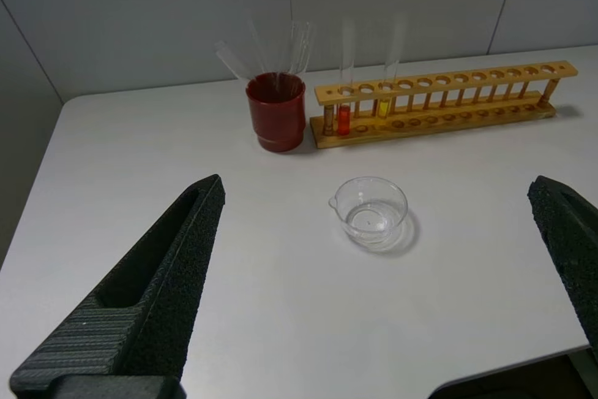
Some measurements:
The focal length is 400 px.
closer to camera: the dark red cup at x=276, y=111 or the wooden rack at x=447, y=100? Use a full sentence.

Of the dark red cup at x=276, y=111 and the wooden rack at x=447, y=100, the lower depth value goes to the dark red cup.

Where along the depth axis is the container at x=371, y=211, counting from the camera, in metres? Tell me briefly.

The depth of the container at x=371, y=211 is 0.511 metres.

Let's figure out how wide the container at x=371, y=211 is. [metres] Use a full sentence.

The span of the container at x=371, y=211 from edge to edge is 0.107 metres.

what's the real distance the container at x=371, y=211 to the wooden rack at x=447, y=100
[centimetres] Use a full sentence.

The segment joining the container at x=371, y=211 and the wooden rack at x=447, y=100 has a length of 26.1 centimetres.

